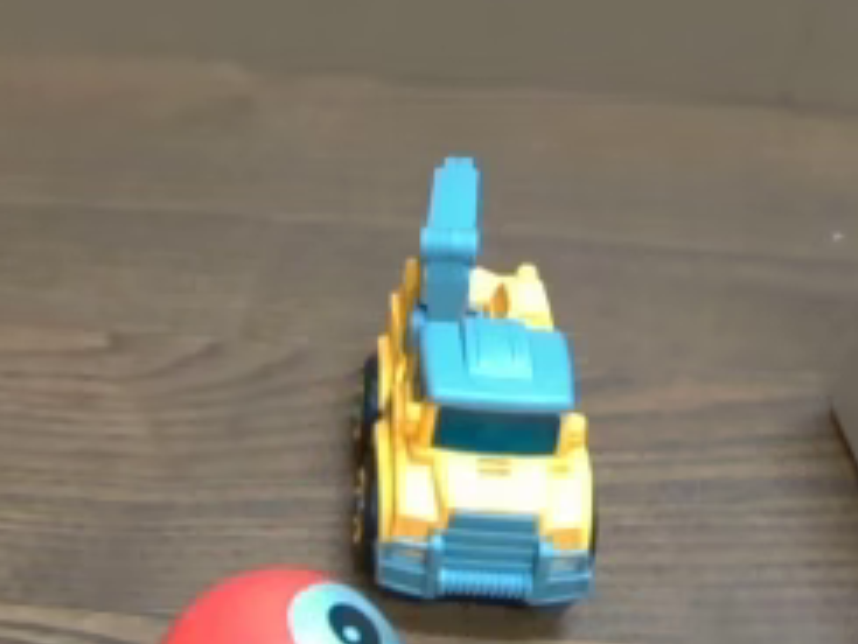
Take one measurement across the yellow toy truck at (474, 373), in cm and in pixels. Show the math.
Actual size ≈ 12.7 cm
Endpoints: (474, 166), (474, 596)
Size in pixels = 596 - 166 = 430 px
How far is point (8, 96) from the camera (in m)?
0.574
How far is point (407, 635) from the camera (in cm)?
29.9
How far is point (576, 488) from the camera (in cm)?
29.4
